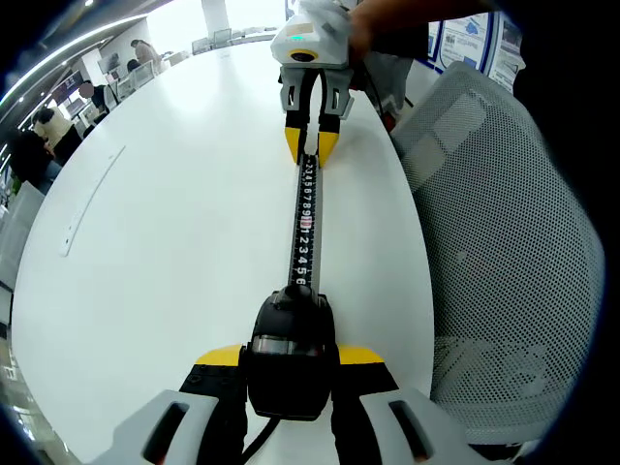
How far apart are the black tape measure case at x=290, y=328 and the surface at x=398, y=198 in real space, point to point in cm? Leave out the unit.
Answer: 20.2
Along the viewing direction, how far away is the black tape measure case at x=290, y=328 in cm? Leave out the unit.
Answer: 9.2
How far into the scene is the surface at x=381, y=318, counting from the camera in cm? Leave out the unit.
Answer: 16.7
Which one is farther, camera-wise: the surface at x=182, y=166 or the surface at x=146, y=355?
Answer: surface at x=182, y=166
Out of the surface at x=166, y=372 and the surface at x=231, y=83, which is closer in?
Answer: surface at x=166, y=372
